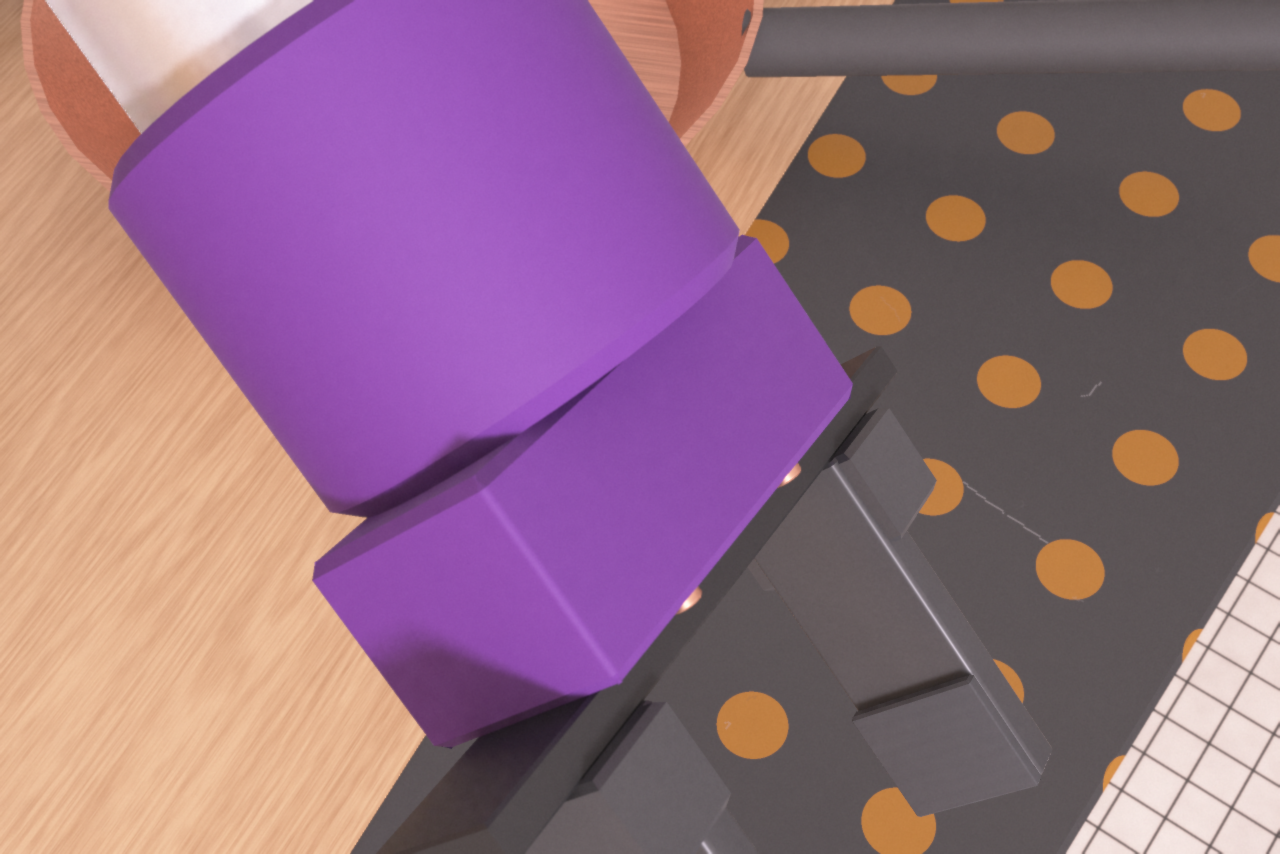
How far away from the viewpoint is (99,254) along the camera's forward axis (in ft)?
1.750

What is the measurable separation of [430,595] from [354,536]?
15mm

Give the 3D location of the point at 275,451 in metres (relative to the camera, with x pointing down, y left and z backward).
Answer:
(0.007, 0.108, -0.492)

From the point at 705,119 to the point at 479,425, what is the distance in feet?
1.049

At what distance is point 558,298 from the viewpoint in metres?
0.197

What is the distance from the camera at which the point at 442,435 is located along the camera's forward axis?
0.199 m

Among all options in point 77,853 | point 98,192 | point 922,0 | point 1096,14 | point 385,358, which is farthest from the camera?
point 922,0

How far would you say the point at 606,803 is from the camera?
19.1 centimetres

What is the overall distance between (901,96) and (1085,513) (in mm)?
169

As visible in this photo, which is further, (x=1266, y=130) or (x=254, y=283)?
(x=1266, y=130)

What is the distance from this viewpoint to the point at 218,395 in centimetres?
50.3

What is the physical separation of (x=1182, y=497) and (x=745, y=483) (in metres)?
0.293

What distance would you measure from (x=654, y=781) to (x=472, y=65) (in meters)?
0.088

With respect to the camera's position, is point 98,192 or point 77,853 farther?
point 98,192

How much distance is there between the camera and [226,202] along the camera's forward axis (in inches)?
7.71

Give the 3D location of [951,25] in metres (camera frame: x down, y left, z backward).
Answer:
(-0.123, -0.096, -0.507)

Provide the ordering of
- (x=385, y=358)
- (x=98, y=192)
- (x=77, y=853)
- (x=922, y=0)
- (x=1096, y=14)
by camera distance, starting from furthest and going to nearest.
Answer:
(x=922, y=0) → (x=98, y=192) → (x=1096, y=14) → (x=77, y=853) → (x=385, y=358)

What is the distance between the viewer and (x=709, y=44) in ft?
1.809

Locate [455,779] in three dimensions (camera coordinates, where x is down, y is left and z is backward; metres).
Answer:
(0.043, 0.023, -0.203)

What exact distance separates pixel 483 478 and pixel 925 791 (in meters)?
0.116

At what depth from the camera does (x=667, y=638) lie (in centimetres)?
21.3

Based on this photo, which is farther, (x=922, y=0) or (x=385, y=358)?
(x=922, y=0)

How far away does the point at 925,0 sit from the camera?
59.2 centimetres
